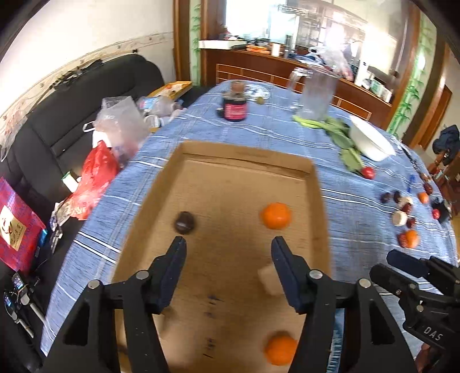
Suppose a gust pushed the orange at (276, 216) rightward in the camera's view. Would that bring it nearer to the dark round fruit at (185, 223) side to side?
no

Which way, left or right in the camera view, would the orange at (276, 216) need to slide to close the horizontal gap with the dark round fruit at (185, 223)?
left

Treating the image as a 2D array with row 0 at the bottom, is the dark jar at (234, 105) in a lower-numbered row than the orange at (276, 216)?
no

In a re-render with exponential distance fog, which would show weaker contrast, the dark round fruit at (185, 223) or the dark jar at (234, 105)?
the dark jar

